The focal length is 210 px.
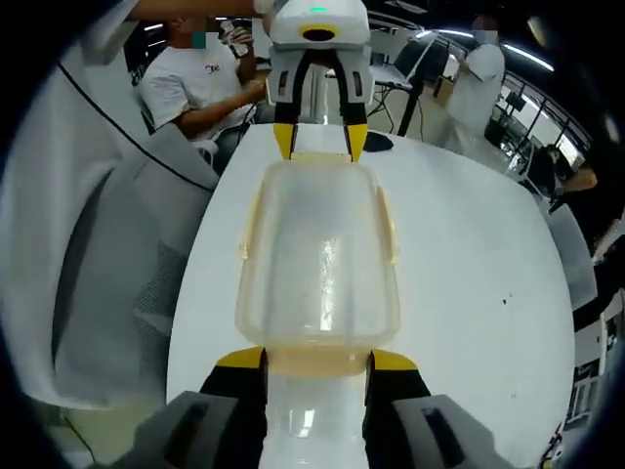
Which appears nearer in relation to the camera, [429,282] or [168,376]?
[168,376]

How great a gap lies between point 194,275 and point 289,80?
286mm

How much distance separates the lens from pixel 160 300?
0.835 feet

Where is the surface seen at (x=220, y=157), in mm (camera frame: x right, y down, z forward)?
(-339, -331, 641)

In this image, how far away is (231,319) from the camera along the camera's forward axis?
9.83 inches

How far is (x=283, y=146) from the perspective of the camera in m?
0.19

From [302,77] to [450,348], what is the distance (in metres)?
0.40

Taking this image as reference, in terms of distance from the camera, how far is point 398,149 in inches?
18.72

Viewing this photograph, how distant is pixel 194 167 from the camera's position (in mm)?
335

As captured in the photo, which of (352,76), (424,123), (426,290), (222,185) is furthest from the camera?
(424,123)

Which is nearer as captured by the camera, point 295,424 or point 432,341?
point 295,424

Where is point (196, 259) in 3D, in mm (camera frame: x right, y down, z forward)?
(-185, 17, 288)

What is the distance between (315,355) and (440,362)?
0.24 m

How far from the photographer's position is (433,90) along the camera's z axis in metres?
3.11

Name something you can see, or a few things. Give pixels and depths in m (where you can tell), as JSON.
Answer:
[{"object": "seated person", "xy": [201, 83]}, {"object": "yellow latch", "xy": [317, 363], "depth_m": 0.106}]

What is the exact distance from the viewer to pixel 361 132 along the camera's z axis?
0.585 feet

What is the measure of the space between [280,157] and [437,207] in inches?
14.06

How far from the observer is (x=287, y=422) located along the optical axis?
186 mm
